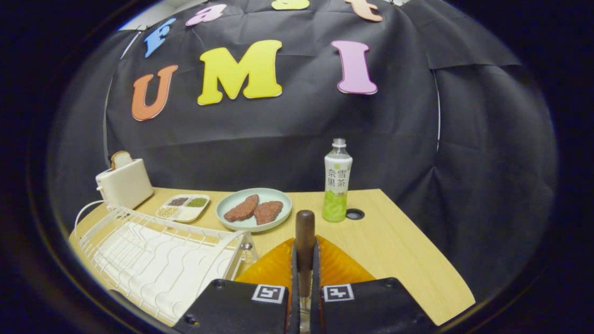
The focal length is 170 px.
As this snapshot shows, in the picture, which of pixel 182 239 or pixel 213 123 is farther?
pixel 213 123

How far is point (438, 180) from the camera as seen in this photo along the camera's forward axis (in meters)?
0.569

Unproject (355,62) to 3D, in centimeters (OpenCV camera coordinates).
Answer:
(20.9, -45.5, 49.7)

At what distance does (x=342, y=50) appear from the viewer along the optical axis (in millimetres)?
483

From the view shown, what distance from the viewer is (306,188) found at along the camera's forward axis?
0.637 meters

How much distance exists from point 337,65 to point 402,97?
29.0cm

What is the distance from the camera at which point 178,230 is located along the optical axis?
0.989 ft

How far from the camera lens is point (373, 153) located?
596mm

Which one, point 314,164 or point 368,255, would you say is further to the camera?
point 314,164

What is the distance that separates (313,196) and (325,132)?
0.831 ft

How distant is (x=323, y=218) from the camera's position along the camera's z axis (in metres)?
0.388

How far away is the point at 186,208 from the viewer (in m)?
0.416

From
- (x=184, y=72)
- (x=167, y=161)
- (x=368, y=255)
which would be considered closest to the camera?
(x=368, y=255)

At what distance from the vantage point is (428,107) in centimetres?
52.7

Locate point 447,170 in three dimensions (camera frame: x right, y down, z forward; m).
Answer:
(0.632, 0.009, 0.511)

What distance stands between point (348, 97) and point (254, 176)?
0.474m

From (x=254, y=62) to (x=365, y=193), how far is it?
66.4cm

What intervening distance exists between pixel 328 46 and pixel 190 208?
31.23 inches

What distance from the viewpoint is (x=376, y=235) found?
11.90 inches

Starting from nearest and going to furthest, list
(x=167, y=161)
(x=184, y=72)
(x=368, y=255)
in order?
(x=368, y=255) → (x=184, y=72) → (x=167, y=161)

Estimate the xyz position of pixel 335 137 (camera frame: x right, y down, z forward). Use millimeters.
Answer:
(135, -121, 584)

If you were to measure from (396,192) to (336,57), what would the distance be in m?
0.667

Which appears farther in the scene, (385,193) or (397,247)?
(385,193)
